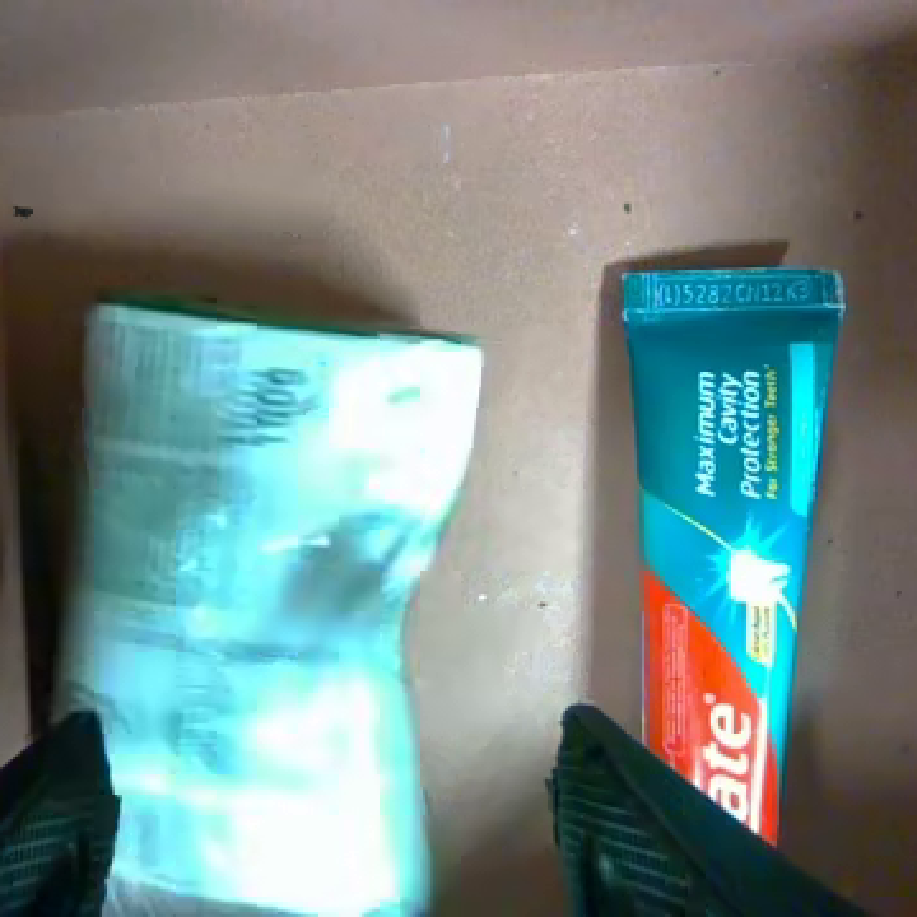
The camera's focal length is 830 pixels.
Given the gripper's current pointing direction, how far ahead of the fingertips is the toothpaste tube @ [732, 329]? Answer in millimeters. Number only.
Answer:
58
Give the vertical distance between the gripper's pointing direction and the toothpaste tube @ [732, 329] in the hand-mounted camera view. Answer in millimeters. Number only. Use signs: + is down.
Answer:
-33
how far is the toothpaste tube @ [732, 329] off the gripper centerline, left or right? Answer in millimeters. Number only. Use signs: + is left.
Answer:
-64
